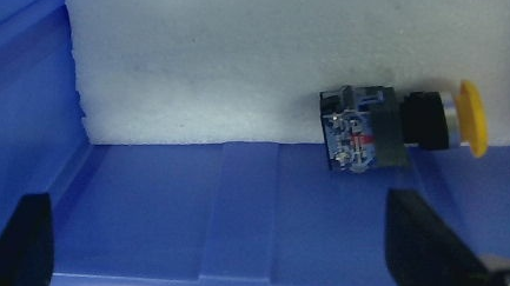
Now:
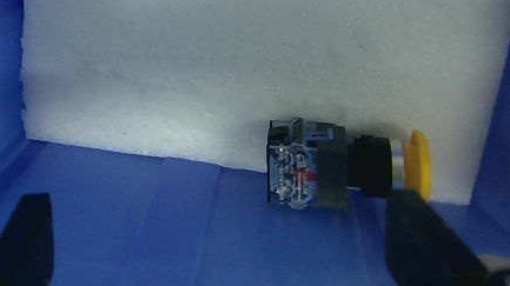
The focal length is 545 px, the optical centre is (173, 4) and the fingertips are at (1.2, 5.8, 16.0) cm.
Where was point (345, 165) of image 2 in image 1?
[399, 123]
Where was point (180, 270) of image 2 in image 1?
[256, 245]
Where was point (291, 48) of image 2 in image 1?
[330, 20]
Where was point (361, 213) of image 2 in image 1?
[422, 167]
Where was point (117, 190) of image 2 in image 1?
[184, 179]
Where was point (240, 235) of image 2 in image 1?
[309, 204]
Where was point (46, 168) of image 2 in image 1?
[114, 170]
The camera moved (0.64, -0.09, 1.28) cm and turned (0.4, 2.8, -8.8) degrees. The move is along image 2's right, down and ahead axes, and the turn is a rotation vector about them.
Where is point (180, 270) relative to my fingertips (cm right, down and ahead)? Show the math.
In image 1: (256, 245)
Lens distortion: small, but the parallax is too slight for a reliable depth
Estimated depth ≈ 23.4 cm
Right of the camera = (x − centre x) × depth ÷ focal length = (180 − 173) × 23.4 ÷ 545 = 0.3 cm
Down from the camera = (y − centre y) × depth ÷ focal length = (270 − 4) × 23.4 ÷ 545 = 11.4 cm
Offset = (right, down, depth) − fingertips = (0.3, 11.4, 23.4) − (1.2, 5.8, 16.0) = (-0.9, 5.6, 7.4) cm
Between the fingers? no
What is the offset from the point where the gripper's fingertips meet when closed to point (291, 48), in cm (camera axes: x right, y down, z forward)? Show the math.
In image 1: (330, 20)
Lens distortion: small
Corrected for the turn = (330, 20) rotated by (-0.4, -2.8, 8.8) degrees = (297, 45)
Shift in x = 297 − 291 = 6 px, too small to triangulate
Estimated depth ≈ 28.8 cm
Right of the camera = (x − centre x) × depth ÷ focal length = (291 − 173) × 28.8 ÷ 545 = 6.2 cm
Down from the camera = (y − centre y) × depth ÷ focal length = (48 − 4) × 28.8 ÷ 545 = 2.3 cm
Offset = (right, down, depth) − fingertips = (6.2, 2.3, 28.8) − (1.2, 5.8, 16.0) = (5.0, -3.5, 12.8) cm
Between the fingers? no
